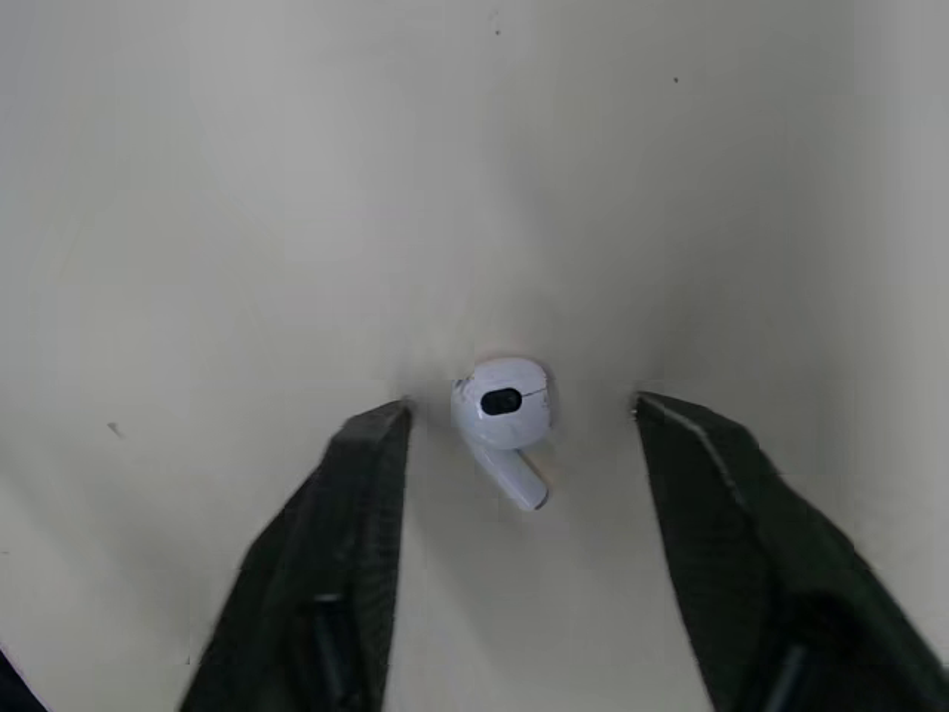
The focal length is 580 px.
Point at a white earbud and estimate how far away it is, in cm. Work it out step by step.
Location: (501, 401)
Edge pixels: (461, 433), (546, 433)
Apparent size = 546 - 461 = 85 px
Actual size ≈ 1.5 cm
Distance = focal length · actual size / apparent size = 580 · 1.5 / 85 = 10.2 cm
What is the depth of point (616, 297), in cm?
9.4
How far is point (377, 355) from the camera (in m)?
0.10
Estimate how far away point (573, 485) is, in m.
0.11
